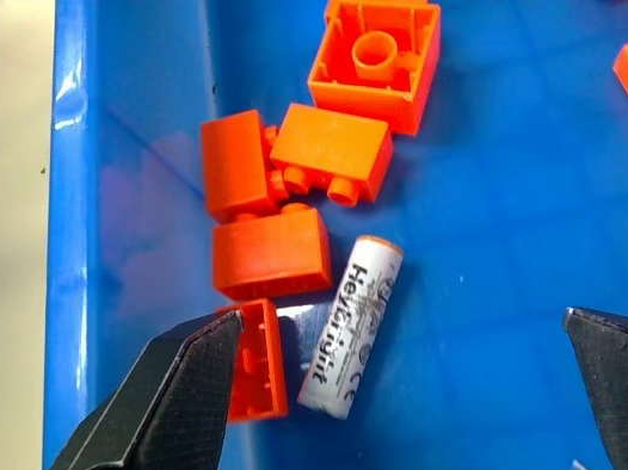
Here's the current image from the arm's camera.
If the image is read out row by row starting from the top, is the battery at pixel column 340, row 357 reached after the orange toy brick at pixel column 334, row 152?
yes

If the two vertical halves of the frame changed places, would the blue bin at pixel column 534, row 202 be found to the left of the centre line?
yes

